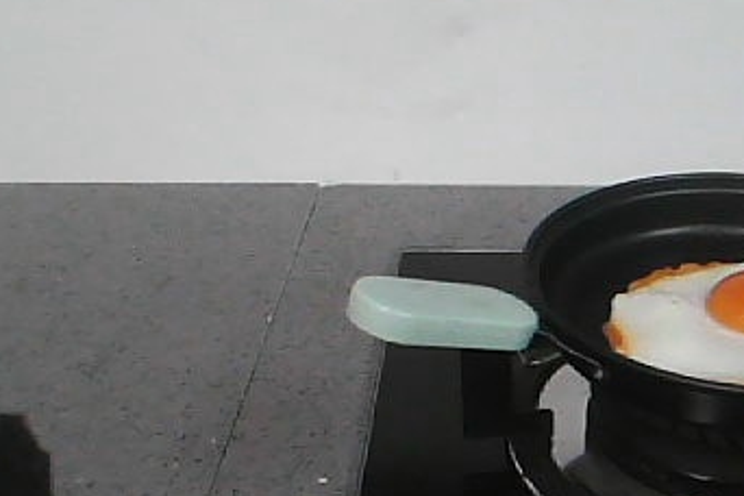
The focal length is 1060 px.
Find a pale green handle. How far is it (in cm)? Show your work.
Position in the image: (399, 310)
Endpoints: (348, 305), (536, 325)
Size in pixels = sqrt((536 - 348)^2 + (325 - 305)^2) = 189 px
Physical size ≈ 6.2 cm
Distance = focal length * physical size / size in pixels = 1060 * 6.2 / 189 = 34.8 cm
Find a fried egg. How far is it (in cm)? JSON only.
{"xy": [736, 325], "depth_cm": 39.1}
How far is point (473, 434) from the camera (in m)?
0.425
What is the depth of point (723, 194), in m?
0.473
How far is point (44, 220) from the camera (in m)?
0.651
